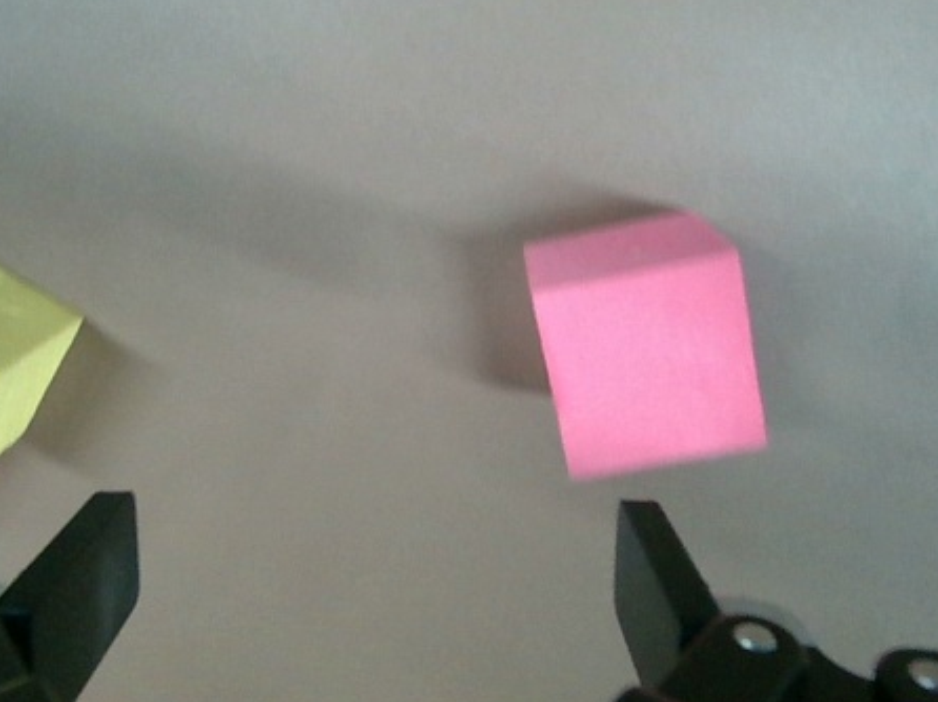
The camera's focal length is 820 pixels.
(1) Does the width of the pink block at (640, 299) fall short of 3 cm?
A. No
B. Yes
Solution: A
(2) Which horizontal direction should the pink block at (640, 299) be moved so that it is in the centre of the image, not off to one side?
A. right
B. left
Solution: B
